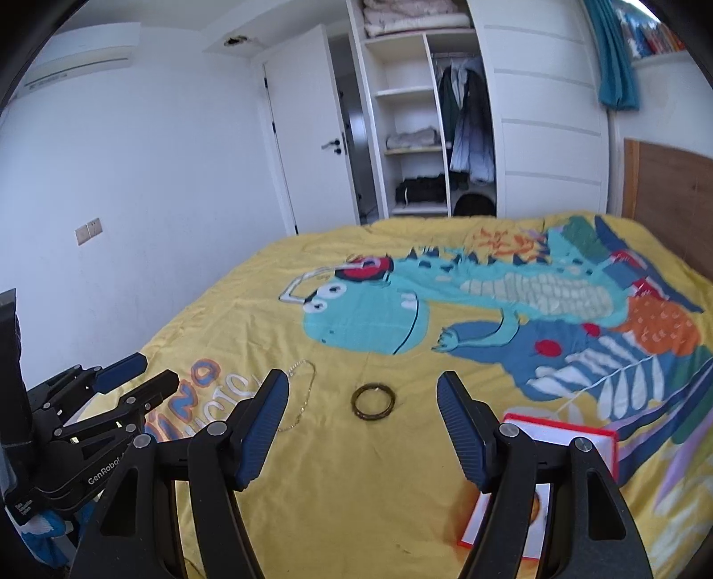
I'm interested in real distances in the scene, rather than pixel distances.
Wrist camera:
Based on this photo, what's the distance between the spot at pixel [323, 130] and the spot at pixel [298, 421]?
~1.905 m.
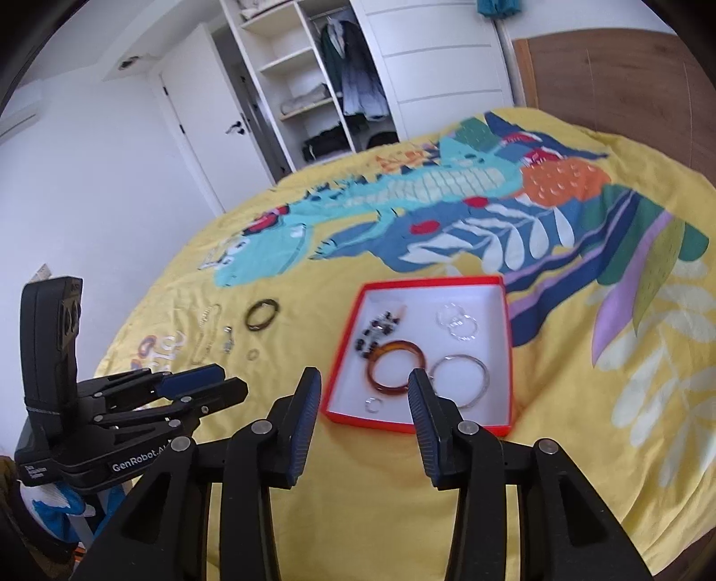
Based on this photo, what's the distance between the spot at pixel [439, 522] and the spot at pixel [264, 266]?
~0.626 m.
